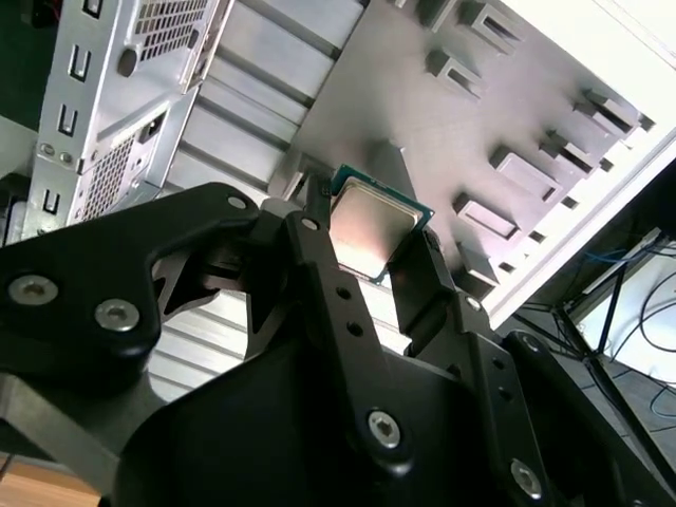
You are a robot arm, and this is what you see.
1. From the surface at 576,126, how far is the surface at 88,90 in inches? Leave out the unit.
12.7
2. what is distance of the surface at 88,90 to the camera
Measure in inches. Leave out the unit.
5.7
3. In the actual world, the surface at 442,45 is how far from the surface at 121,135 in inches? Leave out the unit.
8.5
